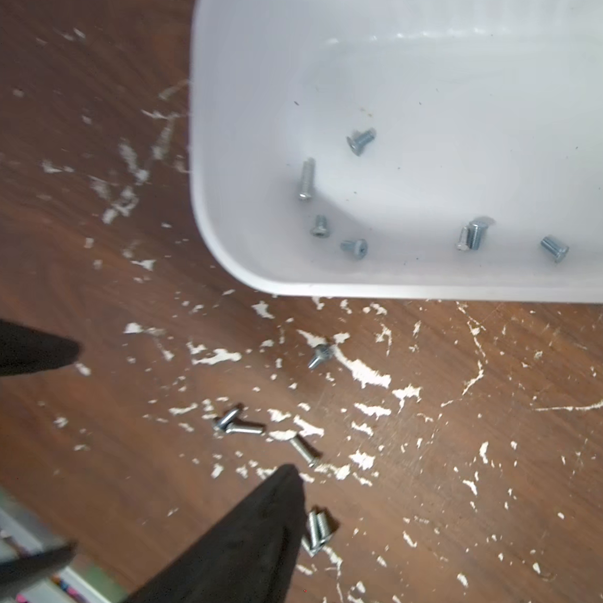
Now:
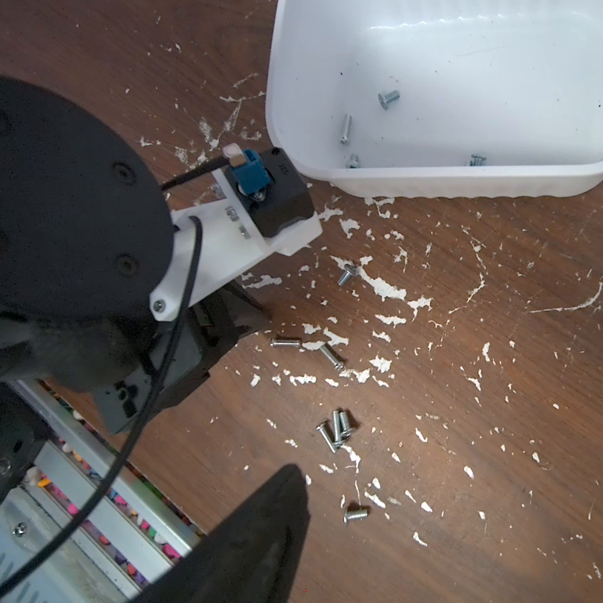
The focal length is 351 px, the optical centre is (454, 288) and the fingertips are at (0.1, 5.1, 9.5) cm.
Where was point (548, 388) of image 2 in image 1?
[552, 495]
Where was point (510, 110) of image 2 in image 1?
[518, 163]
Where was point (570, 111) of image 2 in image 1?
[595, 168]
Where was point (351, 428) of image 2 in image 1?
[330, 529]
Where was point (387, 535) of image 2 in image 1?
out of view
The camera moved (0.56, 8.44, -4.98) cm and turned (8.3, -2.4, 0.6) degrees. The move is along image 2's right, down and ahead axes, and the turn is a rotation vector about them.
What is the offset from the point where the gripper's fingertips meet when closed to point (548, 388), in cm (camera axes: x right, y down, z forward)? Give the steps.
Match in image 1: (552, 495)
Lens distortion: small
Corrected for the turn = (552, 495) rotated by (-8.3, 2.4, -0.6) degrees = (582, 573)
Disparity in y = 573 - 388 = 185 px
Pixels from centre = 573 - 288 = 285 px
Depth = (focal length * move down - pixels from centre * move ahead) / disparity = (351 * 8.44 - 285 * (-4.98)) / 185 = (2962.44 - (-1419.3)) / 185 = 4381.74 / 185 = 23.7 cm
Right of the camera: about 6.3 cm
Down from the camera: about 6.3 cm
Offset = (right, down, depth) - fingertips = (6.3, 6.3, 23.7) - (0.1, 5.1, 9.5) = (6.2, 1.2, 14.2) cm
Between the fingers? no
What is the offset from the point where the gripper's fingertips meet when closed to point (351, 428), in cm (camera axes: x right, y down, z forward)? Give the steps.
Match in image 1: (330, 529)
Lens distortion: small
Corrected for the turn = (330, 529) rotated by (-8.3, 2.4, -0.6) degrees = (335, 610)
Disparity in y = 610 - 428 = 182 px
Pixels from centre = 610 - 288 = 322 px
Depth = (focal length * move down - pixels from centre * move ahead) / disparity = (351 * 8.44 - 322 * (-4.98)) / 182 = (2962.44 - (-1603.56)) / 182 = 4566 / 182 = 25.1 cm
Right of the camera: about -7.4 cm
Down from the camera: about 9.4 cm
Offset = (right, down, depth) - fingertips = (-7.4, 9.4, 25.1) - (0.1, 5.1, 9.5) = (-7.5, 4.3, 15.6) cm
Between the fingers? no
